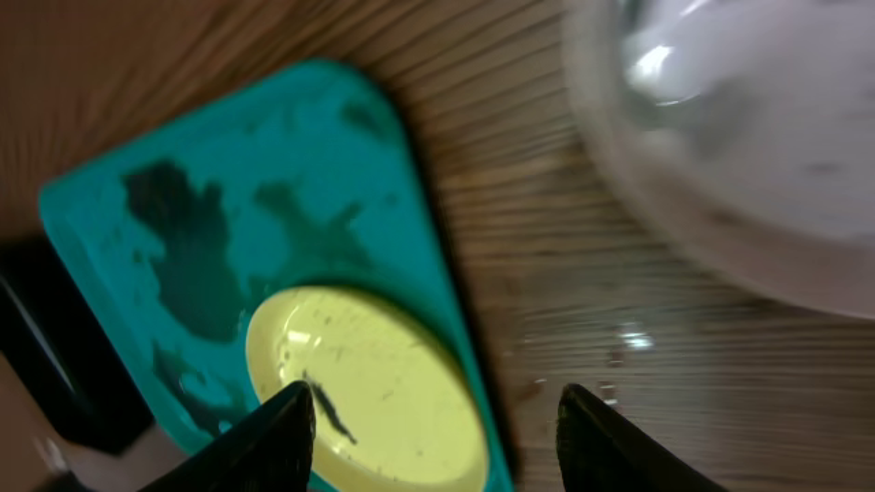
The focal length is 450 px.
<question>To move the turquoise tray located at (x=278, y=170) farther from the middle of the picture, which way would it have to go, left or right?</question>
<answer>left</answer>
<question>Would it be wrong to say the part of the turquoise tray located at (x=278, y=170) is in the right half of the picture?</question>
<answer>yes</answer>
